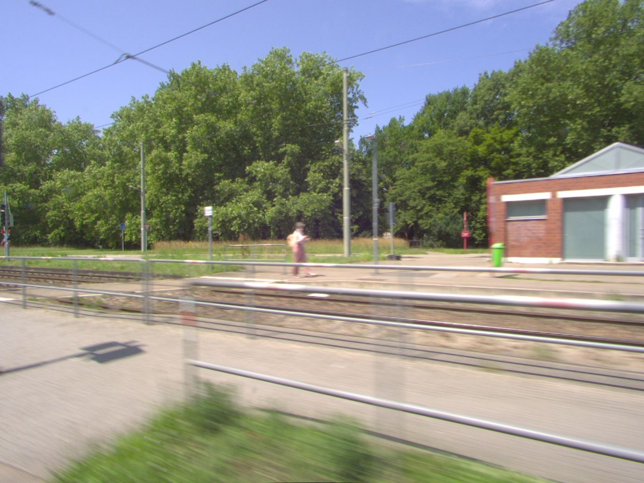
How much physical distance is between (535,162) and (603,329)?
1375 inches

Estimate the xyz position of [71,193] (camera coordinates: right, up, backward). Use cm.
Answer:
(-3450, 633, -5355)

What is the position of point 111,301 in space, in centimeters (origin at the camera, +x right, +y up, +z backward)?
(-522, -143, -964)

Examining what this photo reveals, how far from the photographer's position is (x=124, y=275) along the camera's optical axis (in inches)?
615

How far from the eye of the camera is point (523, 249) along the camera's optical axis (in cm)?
1654

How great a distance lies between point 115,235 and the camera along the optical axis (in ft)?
168

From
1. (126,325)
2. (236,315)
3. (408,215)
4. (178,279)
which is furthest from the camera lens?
(408,215)

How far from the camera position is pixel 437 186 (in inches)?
1657

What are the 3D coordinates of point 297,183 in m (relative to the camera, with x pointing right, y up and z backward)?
(-2.91, 6.48, -46.09)

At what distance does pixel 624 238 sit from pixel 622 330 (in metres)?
10.8

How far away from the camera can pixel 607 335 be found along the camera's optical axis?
5854mm

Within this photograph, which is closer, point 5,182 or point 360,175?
point 360,175

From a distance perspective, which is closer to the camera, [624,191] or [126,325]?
[126,325]

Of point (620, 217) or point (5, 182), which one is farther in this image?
point (5, 182)

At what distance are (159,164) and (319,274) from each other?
118 feet

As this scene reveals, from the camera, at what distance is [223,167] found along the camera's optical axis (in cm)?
4734

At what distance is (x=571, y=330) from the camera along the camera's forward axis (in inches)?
244

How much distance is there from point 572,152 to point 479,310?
35352mm

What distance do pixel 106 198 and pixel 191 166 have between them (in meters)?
15.7

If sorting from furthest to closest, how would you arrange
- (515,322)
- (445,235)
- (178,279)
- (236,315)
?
(445,235)
(178,279)
(236,315)
(515,322)

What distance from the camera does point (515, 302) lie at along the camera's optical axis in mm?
8532

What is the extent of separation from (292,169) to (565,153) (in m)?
27.1

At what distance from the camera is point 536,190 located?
53.1 feet
